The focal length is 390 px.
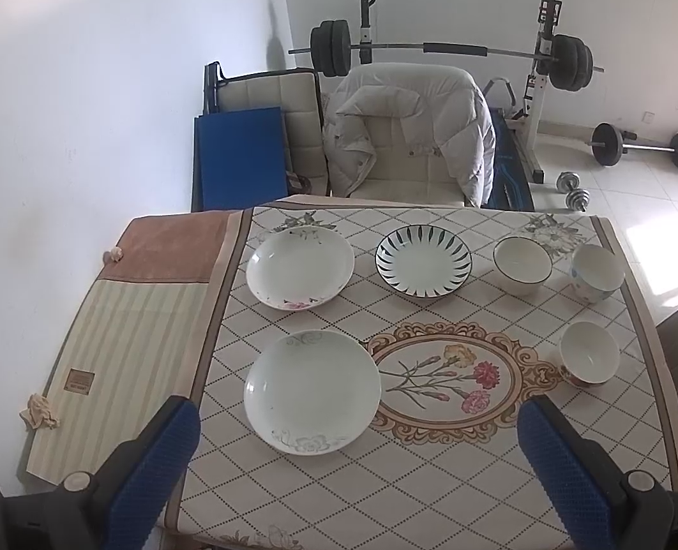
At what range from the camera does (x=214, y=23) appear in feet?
3.97

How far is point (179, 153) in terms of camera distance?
3.766 ft

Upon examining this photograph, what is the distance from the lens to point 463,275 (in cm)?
70.5

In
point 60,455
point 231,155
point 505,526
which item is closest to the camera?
point 505,526

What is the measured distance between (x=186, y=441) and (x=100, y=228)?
0.90 meters

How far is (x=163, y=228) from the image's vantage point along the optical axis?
0.90 metres

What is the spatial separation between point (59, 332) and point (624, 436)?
43.30 inches

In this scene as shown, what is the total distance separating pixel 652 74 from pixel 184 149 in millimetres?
2868

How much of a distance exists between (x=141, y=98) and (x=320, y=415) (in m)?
0.93

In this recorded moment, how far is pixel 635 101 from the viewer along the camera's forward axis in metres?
1.97

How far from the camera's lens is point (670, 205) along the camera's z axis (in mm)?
1813

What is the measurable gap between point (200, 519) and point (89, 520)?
0.53m

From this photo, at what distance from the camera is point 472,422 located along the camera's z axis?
537mm

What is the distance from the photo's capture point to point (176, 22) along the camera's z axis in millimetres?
975

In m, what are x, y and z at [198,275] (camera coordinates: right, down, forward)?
(-0.297, 0.001, 0.789)

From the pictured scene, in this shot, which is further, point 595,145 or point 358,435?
point 595,145

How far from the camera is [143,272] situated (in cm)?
81.2

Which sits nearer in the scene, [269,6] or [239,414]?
[239,414]

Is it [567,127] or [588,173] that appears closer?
[588,173]

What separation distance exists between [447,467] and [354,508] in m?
0.15

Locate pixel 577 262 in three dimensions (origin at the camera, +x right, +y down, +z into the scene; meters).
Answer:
(0.452, -0.026, 0.646)

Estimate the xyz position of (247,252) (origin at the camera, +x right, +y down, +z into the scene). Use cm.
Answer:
(-19.5, -4.7, 81.6)

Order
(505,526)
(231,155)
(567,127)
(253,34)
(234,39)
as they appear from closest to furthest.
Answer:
(505,526) < (231,155) < (234,39) < (253,34) < (567,127)
